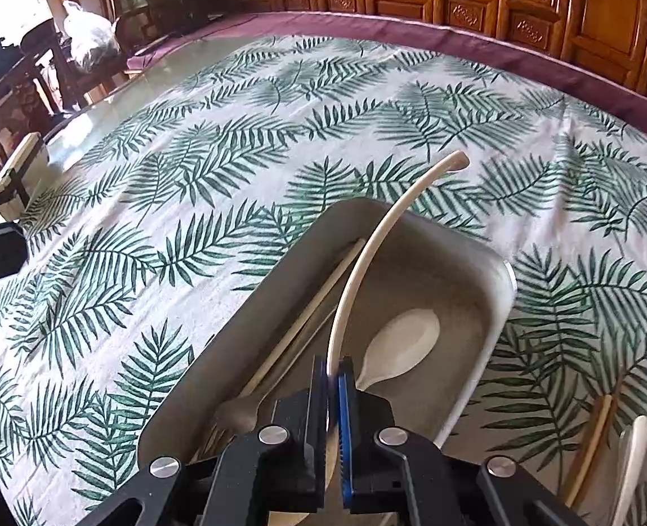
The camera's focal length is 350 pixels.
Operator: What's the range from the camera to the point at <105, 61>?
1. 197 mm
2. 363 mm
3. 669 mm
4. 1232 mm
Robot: 4
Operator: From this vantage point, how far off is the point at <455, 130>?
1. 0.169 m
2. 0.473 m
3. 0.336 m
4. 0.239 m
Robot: 3
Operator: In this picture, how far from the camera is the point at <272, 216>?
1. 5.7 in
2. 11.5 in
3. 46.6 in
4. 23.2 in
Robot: 2
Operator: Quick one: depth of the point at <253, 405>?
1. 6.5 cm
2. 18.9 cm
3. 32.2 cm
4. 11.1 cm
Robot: 2
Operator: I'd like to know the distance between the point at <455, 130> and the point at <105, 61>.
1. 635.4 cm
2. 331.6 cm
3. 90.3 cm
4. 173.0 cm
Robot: 4
